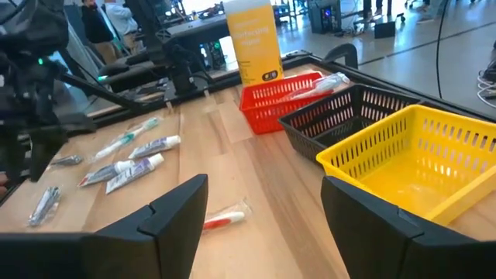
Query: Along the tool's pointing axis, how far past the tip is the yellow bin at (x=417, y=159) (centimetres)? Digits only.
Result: 17
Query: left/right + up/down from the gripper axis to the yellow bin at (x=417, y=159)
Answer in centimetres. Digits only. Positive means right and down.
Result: 19, 7
